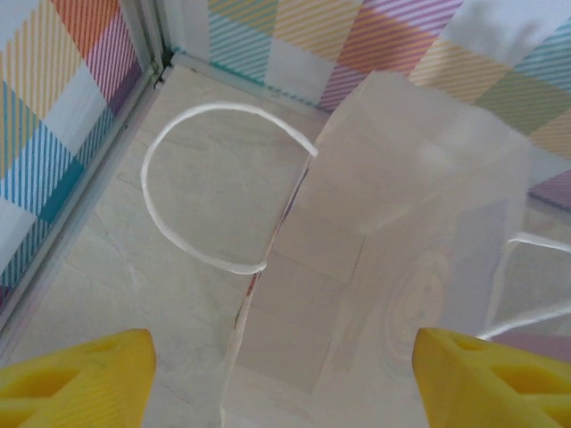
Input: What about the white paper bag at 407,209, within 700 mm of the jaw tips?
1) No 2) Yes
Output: 2
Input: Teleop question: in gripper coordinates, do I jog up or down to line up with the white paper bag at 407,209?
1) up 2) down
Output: 2
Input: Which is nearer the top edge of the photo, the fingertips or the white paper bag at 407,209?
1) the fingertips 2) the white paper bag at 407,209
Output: 2
